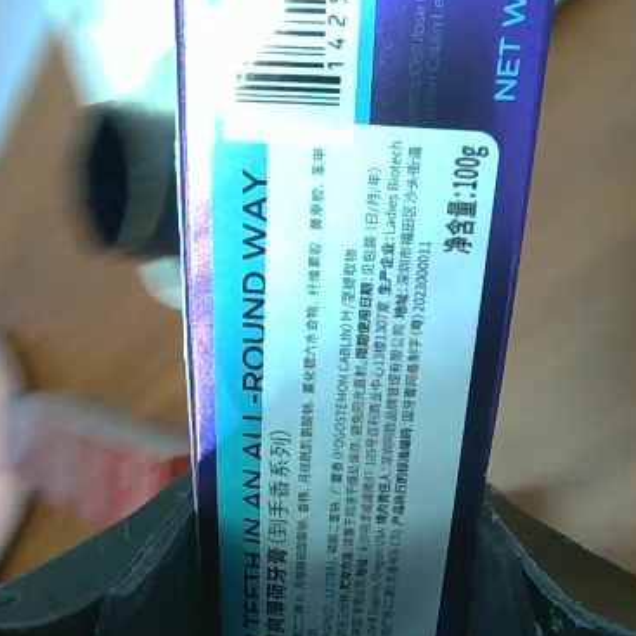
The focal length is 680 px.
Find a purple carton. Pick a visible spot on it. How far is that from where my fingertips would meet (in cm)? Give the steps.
Where the fingertips would meet: pixel (333, 472), depth ~ 14.9 cm
Purple carton: pixel (363, 97), depth ~ 8.5 cm
Forward = object depth - fingertip depth = 8.5 - 14.9 = -6.4 cm
Right of the fingertips ~ 0.4 cm
Down from the fingertips ~ -5.4 cm
Straight-line distance = sqrt(forward**2 + right**2 + down**2) = sqrt((-6.4)**2 + 0.4**2 + (-5.4)**2) = 8.4 cm
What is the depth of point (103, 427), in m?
0.408
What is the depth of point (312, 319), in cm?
9.5
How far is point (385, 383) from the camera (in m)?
0.099
